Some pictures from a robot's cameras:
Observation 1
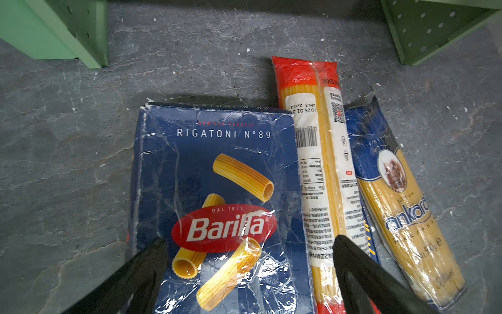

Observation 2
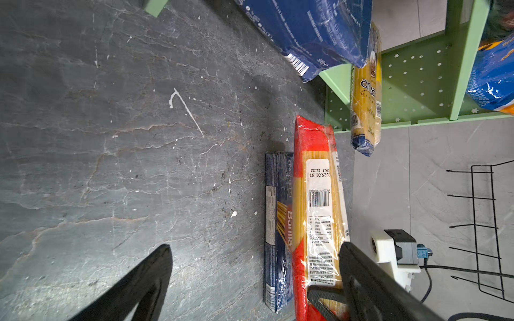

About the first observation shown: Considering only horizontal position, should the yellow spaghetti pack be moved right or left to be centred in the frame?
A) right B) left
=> B)
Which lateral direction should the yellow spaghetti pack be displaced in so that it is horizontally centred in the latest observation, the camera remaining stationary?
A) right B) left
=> B)
